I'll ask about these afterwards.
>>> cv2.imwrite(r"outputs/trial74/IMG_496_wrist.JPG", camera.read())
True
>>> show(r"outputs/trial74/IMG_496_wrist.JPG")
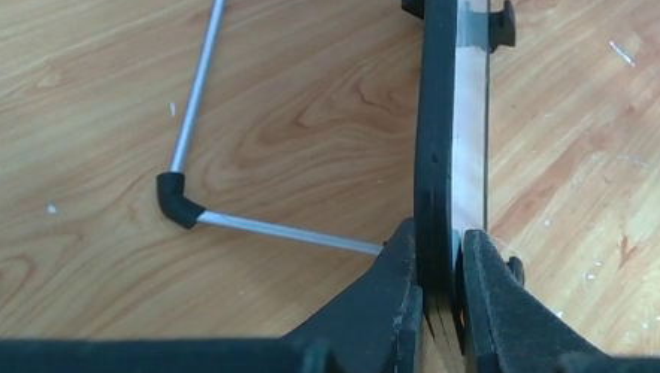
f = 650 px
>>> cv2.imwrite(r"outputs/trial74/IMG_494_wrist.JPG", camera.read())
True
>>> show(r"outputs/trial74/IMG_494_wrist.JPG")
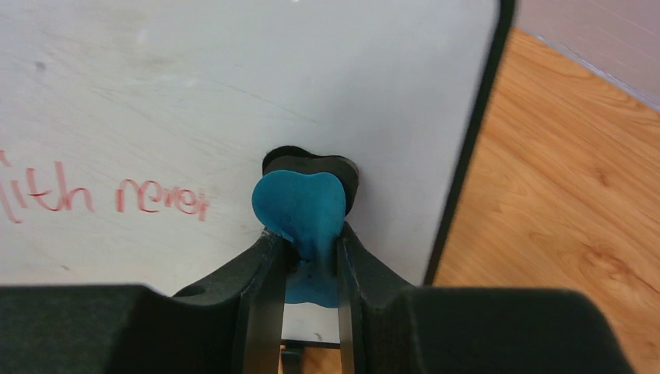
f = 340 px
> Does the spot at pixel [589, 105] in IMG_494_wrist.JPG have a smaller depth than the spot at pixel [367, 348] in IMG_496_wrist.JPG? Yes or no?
no
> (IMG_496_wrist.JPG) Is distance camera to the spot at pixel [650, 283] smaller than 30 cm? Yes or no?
no
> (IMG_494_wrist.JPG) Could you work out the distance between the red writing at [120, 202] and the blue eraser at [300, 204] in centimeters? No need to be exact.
10
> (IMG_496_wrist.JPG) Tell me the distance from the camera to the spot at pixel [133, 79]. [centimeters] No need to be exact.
30
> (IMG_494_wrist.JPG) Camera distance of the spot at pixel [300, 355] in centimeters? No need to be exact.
22
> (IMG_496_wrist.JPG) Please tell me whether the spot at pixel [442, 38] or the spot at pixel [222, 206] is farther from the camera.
spot at pixel [222, 206]
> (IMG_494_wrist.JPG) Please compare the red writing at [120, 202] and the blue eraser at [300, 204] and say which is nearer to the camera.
blue eraser
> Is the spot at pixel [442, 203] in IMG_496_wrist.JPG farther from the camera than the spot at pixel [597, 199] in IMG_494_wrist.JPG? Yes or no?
no
